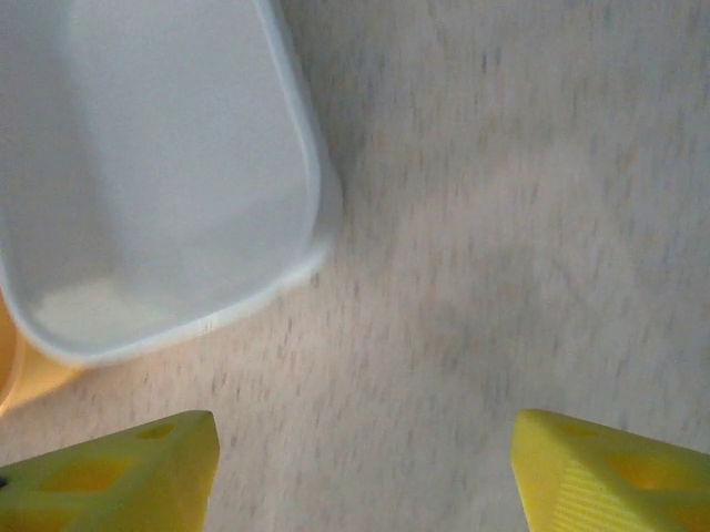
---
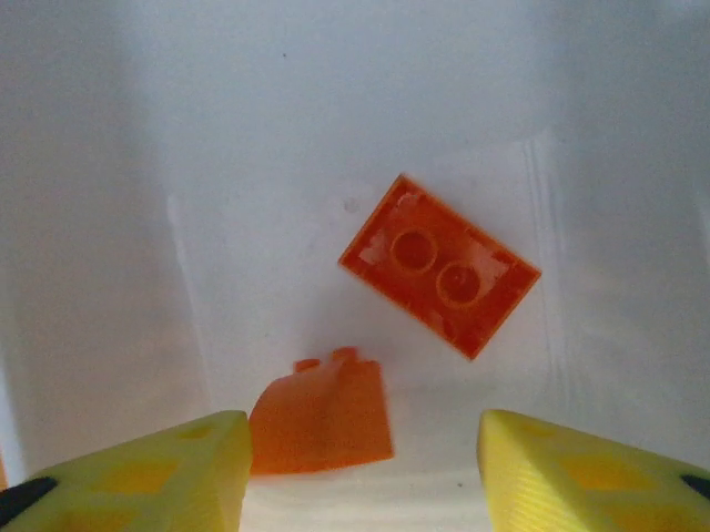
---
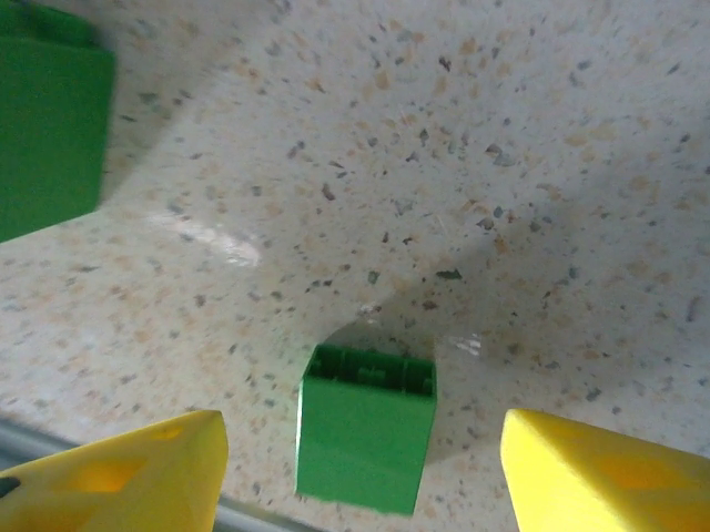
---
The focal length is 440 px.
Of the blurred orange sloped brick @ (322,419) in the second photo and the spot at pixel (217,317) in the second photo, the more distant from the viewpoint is the spot at pixel (217,317) in the second photo.
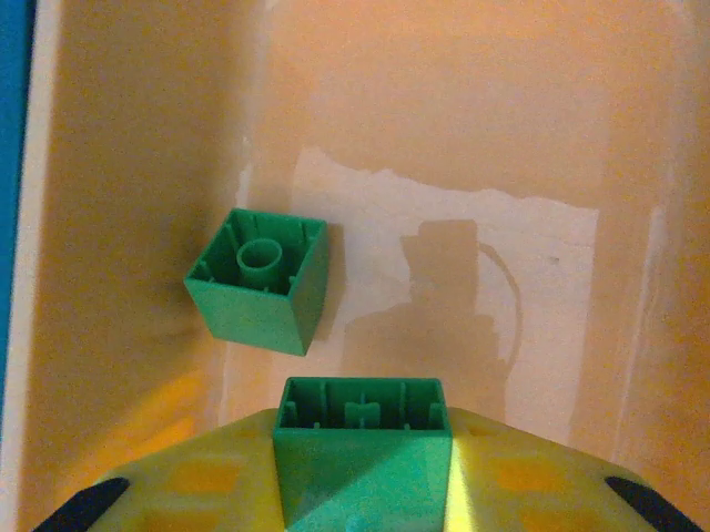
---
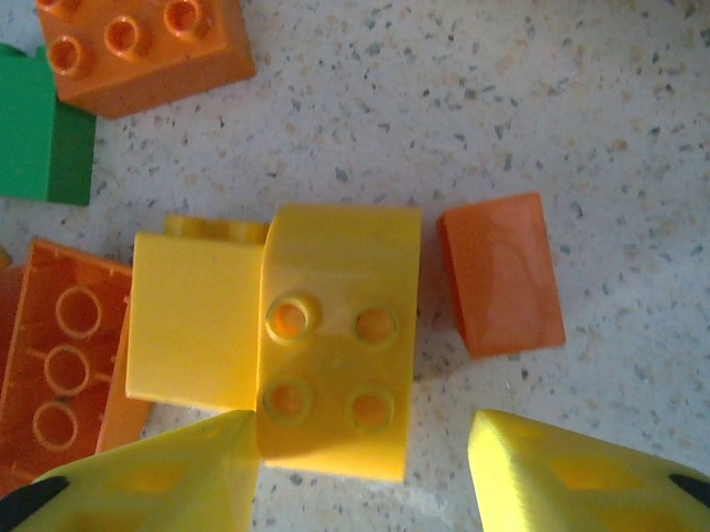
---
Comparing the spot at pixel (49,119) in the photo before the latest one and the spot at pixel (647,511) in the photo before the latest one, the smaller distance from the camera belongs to the spot at pixel (647,511) in the photo before the latest one.
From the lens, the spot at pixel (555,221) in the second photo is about 13.9 centimetres away.
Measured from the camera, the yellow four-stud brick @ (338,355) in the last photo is 8.3 centimetres away.
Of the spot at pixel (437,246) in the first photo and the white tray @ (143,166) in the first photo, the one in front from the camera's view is the spot at pixel (437,246) in the first photo.
